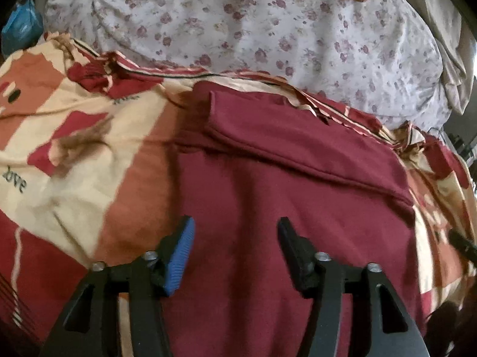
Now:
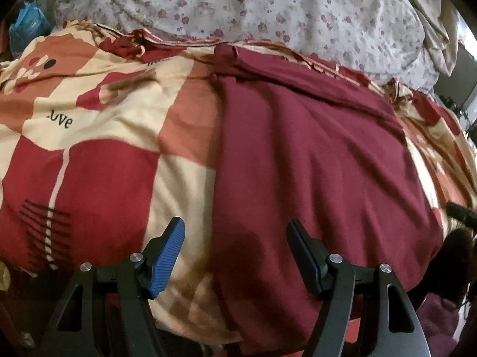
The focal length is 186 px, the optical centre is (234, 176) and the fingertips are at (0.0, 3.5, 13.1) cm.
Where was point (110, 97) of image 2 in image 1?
[60, 158]
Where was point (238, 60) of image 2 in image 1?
[209, 121]
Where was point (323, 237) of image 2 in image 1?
out of view
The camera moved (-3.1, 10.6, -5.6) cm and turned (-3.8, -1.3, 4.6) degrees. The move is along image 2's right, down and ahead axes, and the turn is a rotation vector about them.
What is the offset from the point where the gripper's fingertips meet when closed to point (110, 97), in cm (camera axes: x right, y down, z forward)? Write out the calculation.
Same point in image 1: (60, 158)
Lens distortion: too large to triangulate
Estimated depth ≈ 21.9 cm
Right of the camera ≈ -19.1 cm
Down from the camera ≈ -12.3 cm
From the fingertips = (right, down, depth) - fingertips = (-19.1, -12.3, 21.9) - (0.0, 3.5, 13.1) = (-19.1, -15.8, 8.8) cm
Would the fingertips close on that exact spot? no
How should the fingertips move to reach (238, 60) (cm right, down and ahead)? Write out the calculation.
Same point in image 1: (209, 121)
Lens distortion: too large to triangulate
Estimated depth ≈ 23.6 cm
Right of the camera ≈ 0.5 cm
Down from the camera ≈ -17.3 cm
From the fingertips = (right, down, depth) - fingertips = (0.5, -17.3, 23.6) - (0.0, 3.5, 13.1) = (0.5, -20.8, 10.5) cm
Would the fingertips close on that exact spot? no
